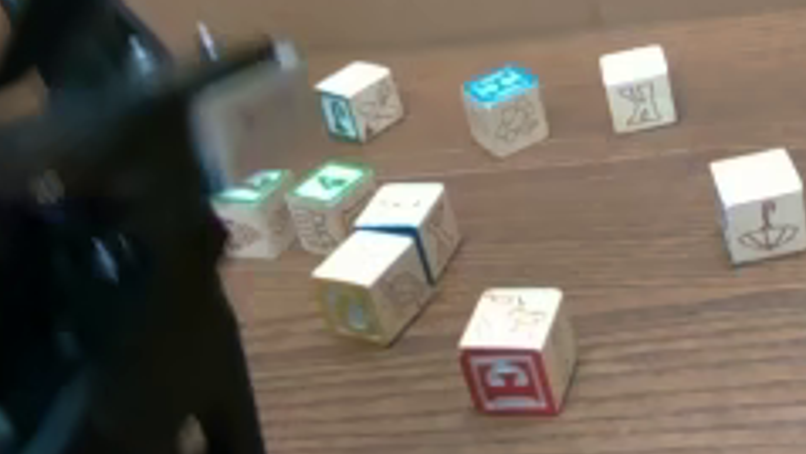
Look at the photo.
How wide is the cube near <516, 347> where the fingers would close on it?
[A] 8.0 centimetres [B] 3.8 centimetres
[B] 3.8 centimetres
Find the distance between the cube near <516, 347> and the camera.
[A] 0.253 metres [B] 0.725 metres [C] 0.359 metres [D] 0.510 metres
[C] 0.359 metres
